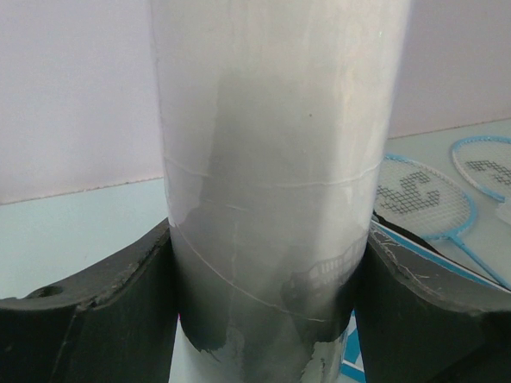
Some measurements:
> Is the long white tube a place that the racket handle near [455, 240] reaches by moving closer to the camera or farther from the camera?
closer
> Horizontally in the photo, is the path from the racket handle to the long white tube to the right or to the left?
left
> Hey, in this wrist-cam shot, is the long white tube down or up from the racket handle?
up
